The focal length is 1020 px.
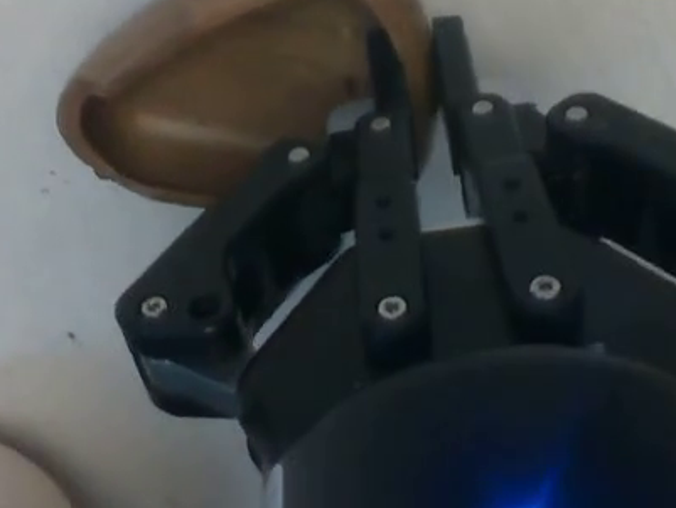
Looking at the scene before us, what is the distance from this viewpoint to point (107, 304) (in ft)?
1.10

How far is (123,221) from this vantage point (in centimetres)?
31.5

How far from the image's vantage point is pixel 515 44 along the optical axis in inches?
11.17

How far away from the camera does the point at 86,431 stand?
368 millimetres

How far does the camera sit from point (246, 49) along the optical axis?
0.24 m

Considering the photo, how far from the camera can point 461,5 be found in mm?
276

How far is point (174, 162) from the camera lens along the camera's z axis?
254 mm

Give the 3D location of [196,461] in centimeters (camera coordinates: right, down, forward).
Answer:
(-5.2, 7.6, 37.9)

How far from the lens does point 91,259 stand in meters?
0.32

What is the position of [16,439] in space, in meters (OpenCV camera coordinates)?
(-0.116, 0.067, 0.370)

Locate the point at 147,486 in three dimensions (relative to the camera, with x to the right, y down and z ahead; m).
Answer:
(-0.071, 0.087, 0.386)

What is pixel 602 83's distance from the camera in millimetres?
291

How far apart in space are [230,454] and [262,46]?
185mm

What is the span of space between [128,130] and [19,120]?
6.2 centimetres
